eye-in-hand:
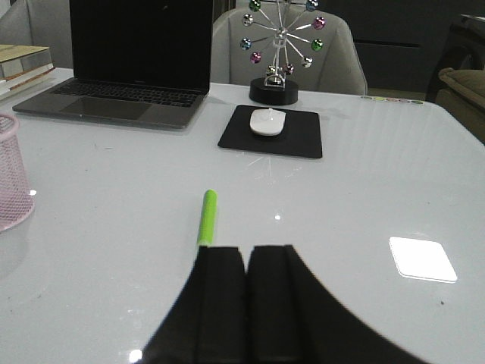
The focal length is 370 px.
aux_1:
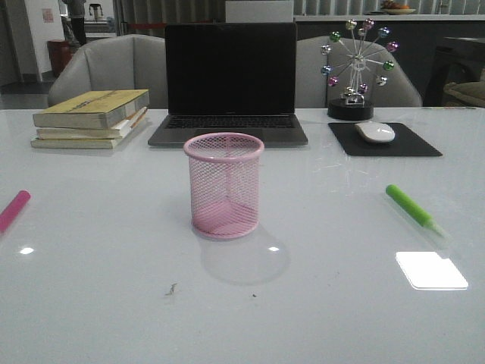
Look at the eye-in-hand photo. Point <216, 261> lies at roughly 10.7 cm from the camera.
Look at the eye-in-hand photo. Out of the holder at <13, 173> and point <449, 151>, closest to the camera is the holder at <13, 173>.
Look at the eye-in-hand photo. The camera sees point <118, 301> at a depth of 31.3 cm.
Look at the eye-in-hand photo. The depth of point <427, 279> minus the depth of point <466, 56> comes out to -143.8 cm.
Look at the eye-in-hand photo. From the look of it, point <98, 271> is 34.0 cm from the camera.
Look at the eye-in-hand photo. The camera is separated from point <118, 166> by 50.9 cm.
